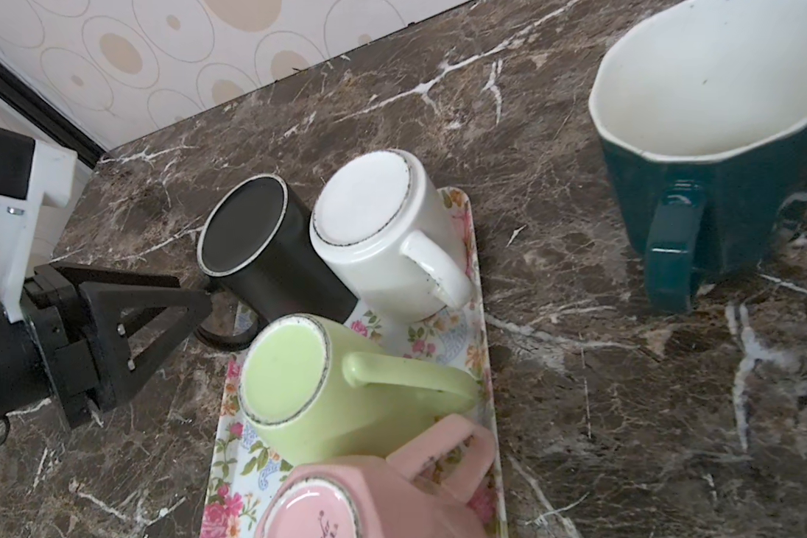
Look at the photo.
Question: A vertical partition drawn in the image halfway between the white mug at (x=383, y=233) and the black mug at (x=256, y=255) splits the picture in two. Which part holds the white mug at (x=383, y=233): left or right?
Answer: Right.

Question: Turned upside down by a half turn, would the image show the black mug at (x=256, y=255) in its right half?
Answer: Yes.

Question: Once the picture is given a quarter turn to the right, is the dark green mug at (x=722, y=83) positioned higher or lower than the white mug at (x=383, y=233)?
Answer: Lower.

